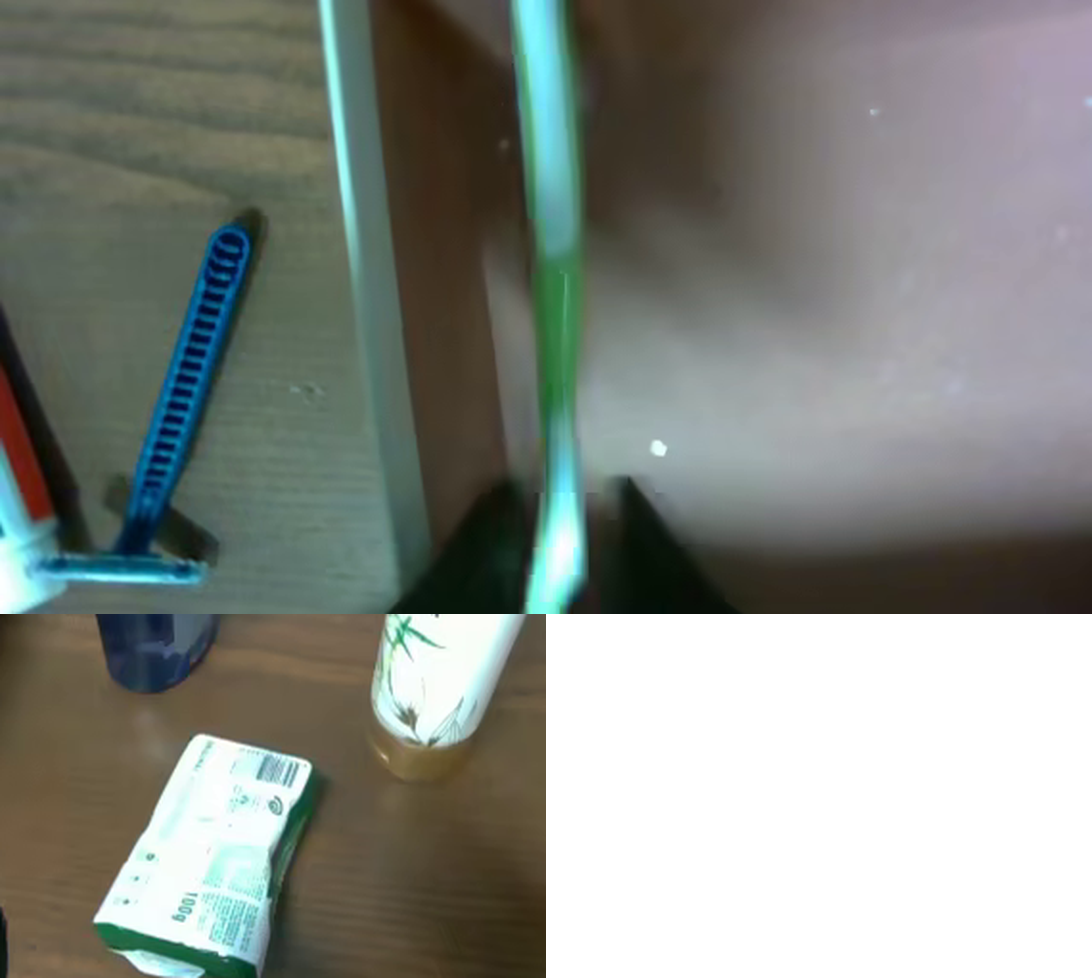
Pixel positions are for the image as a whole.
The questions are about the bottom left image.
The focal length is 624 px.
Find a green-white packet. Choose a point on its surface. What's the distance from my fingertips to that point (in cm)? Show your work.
Where the fingertips would meet: at (305, 957), depth: about 9.5 cm
Green-white packet: at (211, 861), depth: about 20.9 cm
Ahead = object depth - fingertip depth = 20.9 - 9.5 = 11.4 cm
Right of the fingertips: about -3.2 cm
Down from the fingertips: about 1.0 cm
Straight-line distance = sqrt(ahead^2 + right^2 + down^2) = sqrt(11.4^2 + (-3.2)^2 + 1.0^2) = 11.9 cm
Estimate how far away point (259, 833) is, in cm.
21.8
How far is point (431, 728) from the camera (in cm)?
24.9
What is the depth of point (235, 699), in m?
0.304
